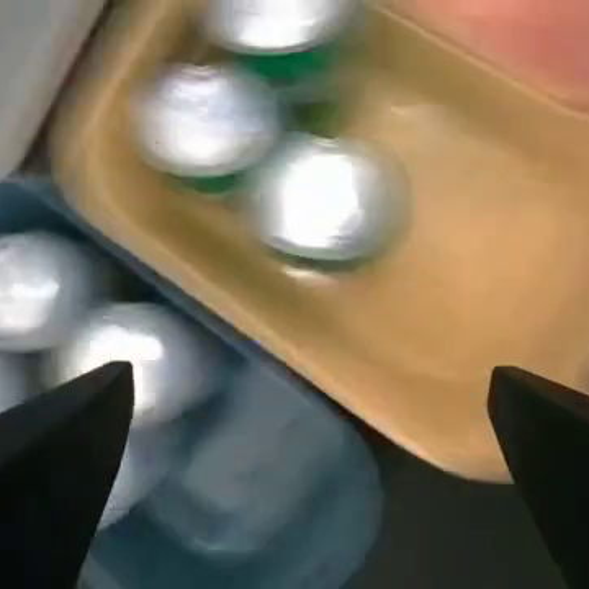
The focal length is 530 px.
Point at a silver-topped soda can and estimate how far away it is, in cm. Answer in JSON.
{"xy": [206, 112], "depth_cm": 23.8}
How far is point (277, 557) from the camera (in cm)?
29.6
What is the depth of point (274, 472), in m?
0.318
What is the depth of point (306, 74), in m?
0.245
